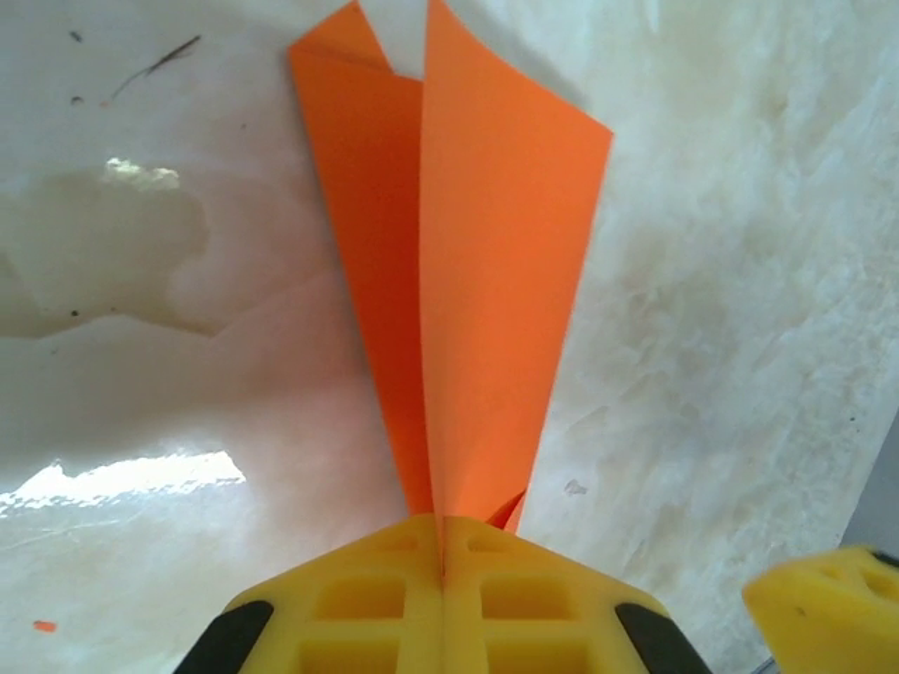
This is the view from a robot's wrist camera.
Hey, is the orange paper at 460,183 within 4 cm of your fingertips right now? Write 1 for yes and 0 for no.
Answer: 0
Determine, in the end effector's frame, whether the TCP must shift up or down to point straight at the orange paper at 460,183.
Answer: up
